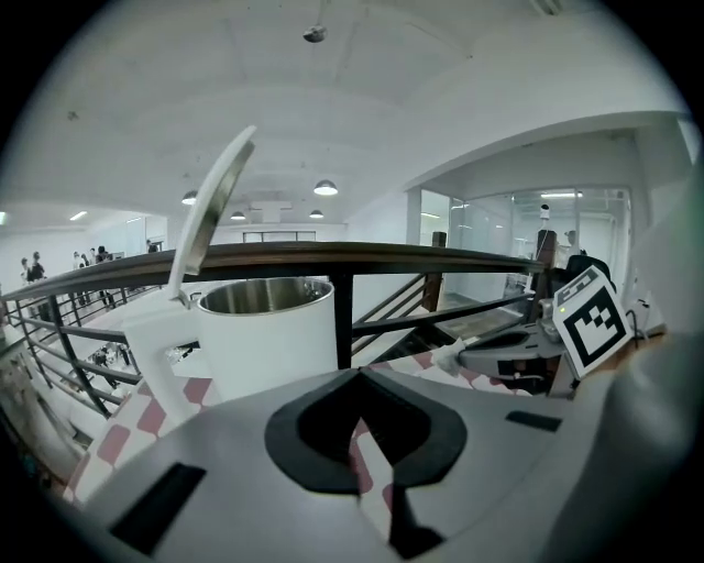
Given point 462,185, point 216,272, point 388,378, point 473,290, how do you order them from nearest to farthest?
point 388,378
point 216,272
point 462,185
point 473,290

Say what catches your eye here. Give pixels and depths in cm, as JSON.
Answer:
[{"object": "barely discernible tea bag", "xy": [450, 353], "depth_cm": 20.0}]

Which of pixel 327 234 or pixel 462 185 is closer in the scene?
pixel 462 185

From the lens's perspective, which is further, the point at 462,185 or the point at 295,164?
the point at 295,164

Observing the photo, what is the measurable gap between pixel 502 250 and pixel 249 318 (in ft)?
14.147

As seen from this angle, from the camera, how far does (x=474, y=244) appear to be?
3.441m

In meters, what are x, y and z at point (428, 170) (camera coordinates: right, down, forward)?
(1.066, -1.643, 2.024)

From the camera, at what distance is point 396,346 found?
2.261 m

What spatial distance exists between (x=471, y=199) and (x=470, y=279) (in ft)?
6.473

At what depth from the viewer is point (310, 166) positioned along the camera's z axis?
3.681 meters

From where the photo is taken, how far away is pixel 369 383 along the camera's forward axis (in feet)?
0.294

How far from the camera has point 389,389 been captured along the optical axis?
0.074 meters

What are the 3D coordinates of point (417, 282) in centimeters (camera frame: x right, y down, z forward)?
(88.7, -2.6, 227.3)

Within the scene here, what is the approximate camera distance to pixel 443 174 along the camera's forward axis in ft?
7.763

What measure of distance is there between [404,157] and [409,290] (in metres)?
2.297

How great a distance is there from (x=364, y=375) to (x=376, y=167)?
4210 mm

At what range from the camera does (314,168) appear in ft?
12.388

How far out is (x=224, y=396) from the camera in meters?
0.109
